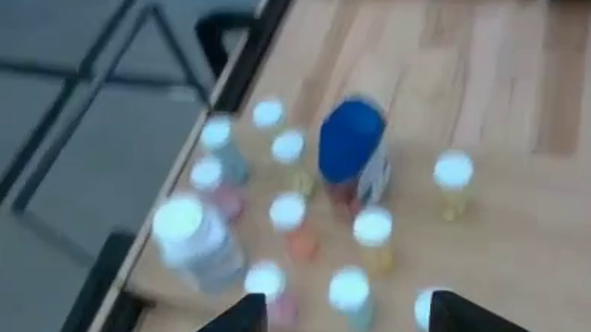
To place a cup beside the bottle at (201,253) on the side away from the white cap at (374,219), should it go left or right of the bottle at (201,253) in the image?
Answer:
Left
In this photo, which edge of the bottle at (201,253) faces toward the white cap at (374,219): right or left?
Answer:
Right
